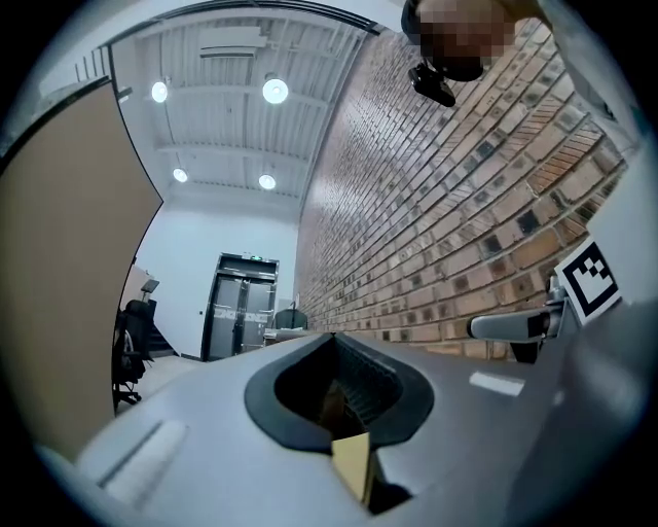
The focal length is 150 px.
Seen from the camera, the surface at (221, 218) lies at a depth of 4.457 m.
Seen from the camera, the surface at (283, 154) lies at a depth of 4.181 m.
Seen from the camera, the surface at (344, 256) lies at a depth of 1.193 m.
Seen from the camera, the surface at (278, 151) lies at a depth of 4.039 m.
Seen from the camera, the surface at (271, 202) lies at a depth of 5.415 m.
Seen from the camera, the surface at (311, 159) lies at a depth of 3.942 m.
